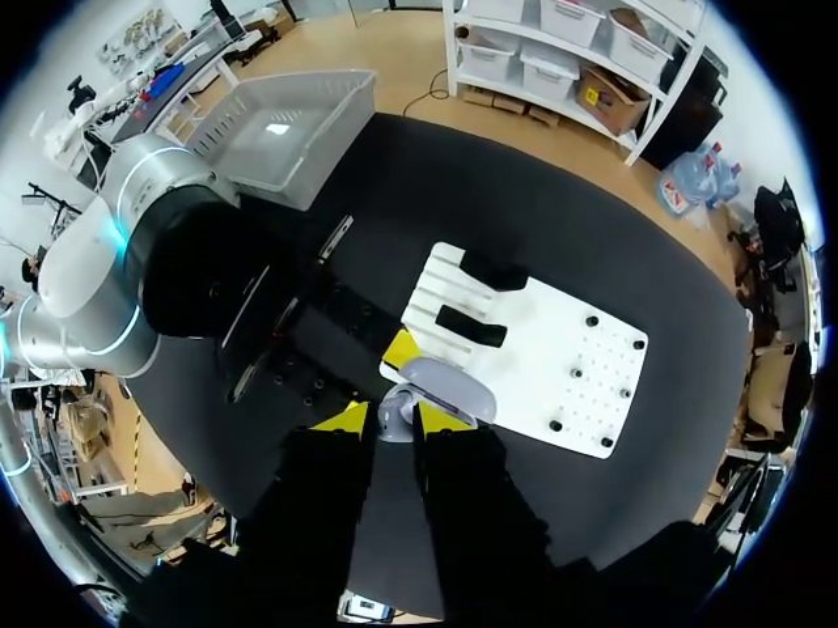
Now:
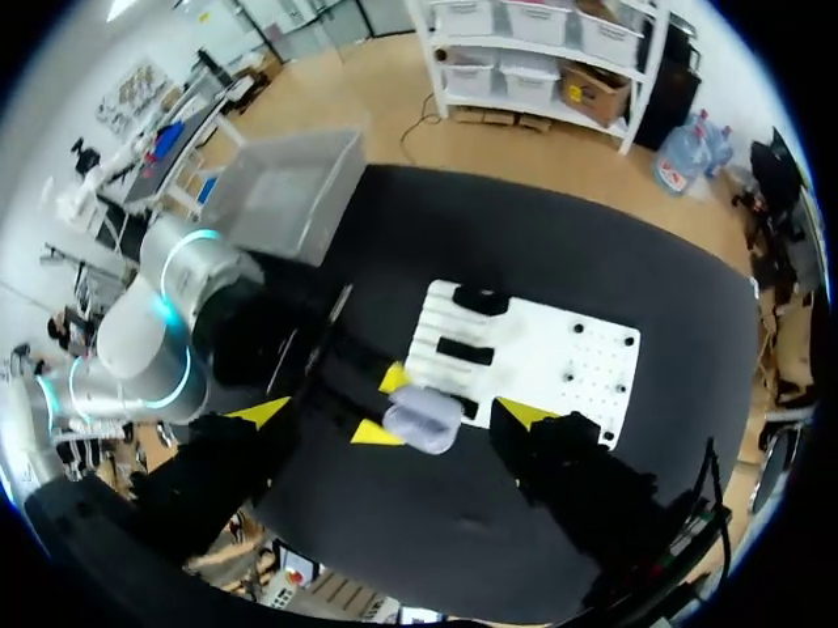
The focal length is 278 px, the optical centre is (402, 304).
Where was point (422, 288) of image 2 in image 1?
[424, 249]
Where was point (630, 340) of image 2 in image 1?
[640, 344]
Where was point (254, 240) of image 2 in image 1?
[238, 174]
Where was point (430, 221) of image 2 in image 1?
[439, 179]
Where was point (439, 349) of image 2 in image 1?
[438, 321]
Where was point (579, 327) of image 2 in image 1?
[593, 320]
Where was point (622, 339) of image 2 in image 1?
[632, 341]
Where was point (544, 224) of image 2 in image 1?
[563, 204]
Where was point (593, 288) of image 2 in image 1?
[607, 281]
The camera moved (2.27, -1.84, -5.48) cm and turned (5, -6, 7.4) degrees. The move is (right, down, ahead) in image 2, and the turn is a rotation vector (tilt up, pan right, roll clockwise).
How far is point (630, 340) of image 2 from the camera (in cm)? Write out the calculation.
Match in image 1: (640, 344)
Lens distortion: too large to triangulate
Depth ≈ 25.6 cm
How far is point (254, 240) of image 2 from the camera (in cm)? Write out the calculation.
Match in image 1: (238, 174)
Lens distortion: too large to triangulate
Depth ≈ 48.9 cm
